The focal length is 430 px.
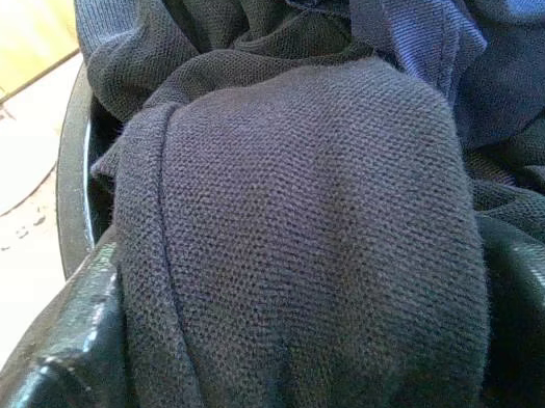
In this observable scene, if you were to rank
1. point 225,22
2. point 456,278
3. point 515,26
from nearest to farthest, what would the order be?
point 456,278 → point 515,26 → point 225,22

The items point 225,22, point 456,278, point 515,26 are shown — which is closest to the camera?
point 456,278

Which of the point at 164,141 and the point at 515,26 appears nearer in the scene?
the point at 164,141

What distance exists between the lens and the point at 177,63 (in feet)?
0.455

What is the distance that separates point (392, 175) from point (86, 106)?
11.8cm

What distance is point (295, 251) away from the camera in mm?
66

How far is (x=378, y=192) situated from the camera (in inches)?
2.50

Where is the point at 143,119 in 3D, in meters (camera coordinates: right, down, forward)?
(-0.025, -0.016, 0.080)

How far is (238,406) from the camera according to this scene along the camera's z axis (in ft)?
0.216

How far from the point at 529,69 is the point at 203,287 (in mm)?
109

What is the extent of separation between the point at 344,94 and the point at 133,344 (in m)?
0.053

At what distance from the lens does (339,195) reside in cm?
6.5

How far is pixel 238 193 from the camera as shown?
0.223 feet

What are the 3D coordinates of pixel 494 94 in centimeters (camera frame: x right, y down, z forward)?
(6.4, -3.1, 11.9)

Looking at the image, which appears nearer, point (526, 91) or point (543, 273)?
point (543, 273)

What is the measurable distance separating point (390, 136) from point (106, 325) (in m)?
0.052

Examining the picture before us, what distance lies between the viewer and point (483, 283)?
6.3cm

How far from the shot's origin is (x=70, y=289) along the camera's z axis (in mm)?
67

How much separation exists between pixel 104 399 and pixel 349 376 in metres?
0.037

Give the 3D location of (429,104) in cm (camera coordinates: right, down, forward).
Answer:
(2.6, -1.6, 6.9)

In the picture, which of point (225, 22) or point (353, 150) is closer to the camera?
point (353, 150)

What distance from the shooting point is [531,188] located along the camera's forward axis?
129 millimetres
